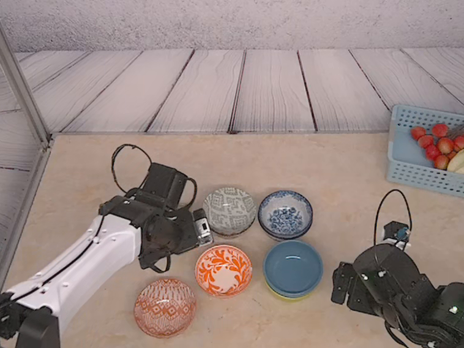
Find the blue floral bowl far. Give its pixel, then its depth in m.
(284, 214), 1.037 m
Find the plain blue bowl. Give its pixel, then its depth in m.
(291, 268), 0.926 m
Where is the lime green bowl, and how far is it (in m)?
(267, 284), 0.898 m
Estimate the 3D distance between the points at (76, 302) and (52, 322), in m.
0.06
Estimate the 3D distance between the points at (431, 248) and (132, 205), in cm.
68.9
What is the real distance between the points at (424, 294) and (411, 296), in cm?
2.3
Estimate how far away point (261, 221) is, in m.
0.99
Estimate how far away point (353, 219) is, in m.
1.07
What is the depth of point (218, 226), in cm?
101.3
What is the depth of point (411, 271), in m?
0.59
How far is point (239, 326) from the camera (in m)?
0.90
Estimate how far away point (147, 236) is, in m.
0.64
